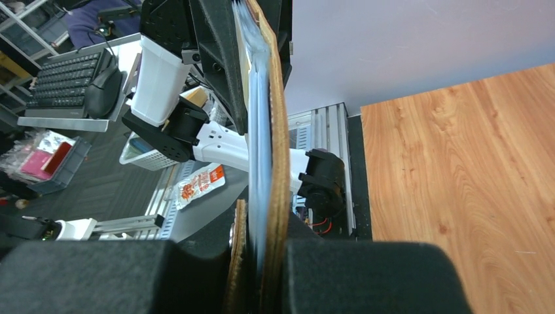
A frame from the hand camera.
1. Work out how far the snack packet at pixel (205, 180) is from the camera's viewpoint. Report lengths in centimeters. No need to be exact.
About 78cm.
